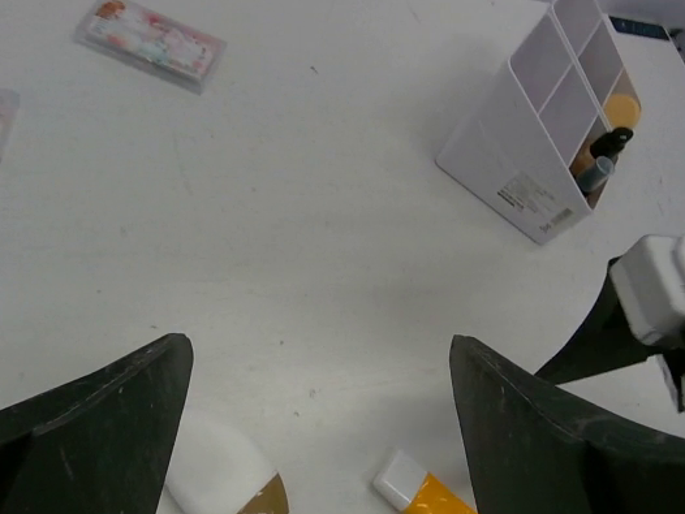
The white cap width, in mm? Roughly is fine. The white cap: about 28 mm.
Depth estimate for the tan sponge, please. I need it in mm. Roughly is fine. Its depth is about 504 mm.
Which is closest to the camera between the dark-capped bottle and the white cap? The closer one is the white cap.
